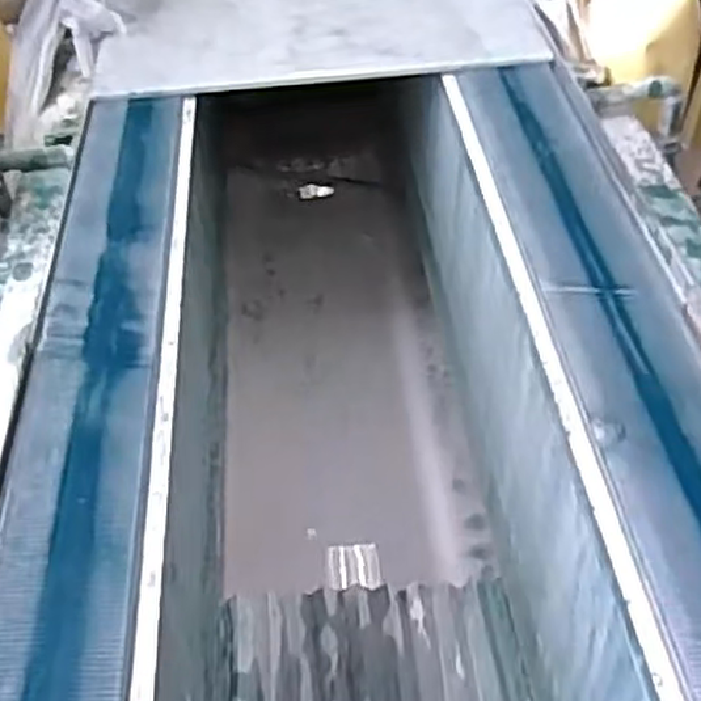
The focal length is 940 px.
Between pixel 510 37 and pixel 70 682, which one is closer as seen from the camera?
pixel 70 682

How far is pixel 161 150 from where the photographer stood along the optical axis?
1096 mm

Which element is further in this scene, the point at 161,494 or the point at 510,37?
the point at 510,37

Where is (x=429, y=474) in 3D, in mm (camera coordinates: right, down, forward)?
(107, 175, 1353)

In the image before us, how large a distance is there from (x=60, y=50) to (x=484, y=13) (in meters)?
0.585

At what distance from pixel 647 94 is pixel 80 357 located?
0.775 meters

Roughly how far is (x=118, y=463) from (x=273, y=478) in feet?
1.974

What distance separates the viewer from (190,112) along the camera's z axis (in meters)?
1.170

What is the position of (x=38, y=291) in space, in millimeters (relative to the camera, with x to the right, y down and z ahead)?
(-310, -59, 908)

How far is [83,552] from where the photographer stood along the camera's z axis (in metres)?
0.697

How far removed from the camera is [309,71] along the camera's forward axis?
121.0cm

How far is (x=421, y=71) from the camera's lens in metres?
1.196

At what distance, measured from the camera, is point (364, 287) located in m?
1.663

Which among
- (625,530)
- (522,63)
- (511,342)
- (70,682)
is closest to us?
(70,682)

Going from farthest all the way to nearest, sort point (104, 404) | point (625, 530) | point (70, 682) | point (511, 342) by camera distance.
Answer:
point (511, 342) > point (104, 404) > point (625, 530) > point (70, 682)

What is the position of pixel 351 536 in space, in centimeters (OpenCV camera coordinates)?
(-0.1, 25.5, 130.8)

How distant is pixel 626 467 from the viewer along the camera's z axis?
0.751 metres

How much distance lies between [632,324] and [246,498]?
0.649 meters

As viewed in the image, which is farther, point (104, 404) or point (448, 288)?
point (448, 288)

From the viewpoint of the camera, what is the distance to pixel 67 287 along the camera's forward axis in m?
0.911

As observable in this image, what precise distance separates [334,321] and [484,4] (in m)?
0.548

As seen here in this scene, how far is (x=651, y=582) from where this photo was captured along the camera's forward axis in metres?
0.678

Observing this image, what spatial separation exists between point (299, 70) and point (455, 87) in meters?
0.201
